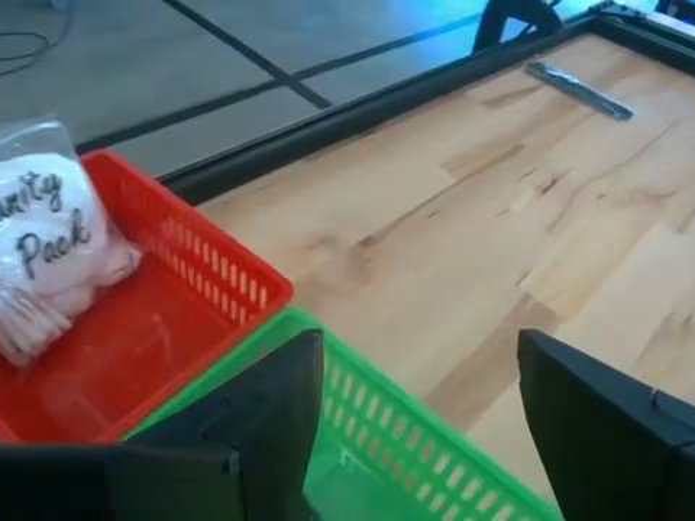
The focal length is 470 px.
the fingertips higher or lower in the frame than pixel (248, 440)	higher
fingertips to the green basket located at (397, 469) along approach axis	6.2 cm
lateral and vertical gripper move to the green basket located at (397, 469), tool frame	left 0.5 cm, down 9.6 cm
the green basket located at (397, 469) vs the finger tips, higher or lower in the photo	lower
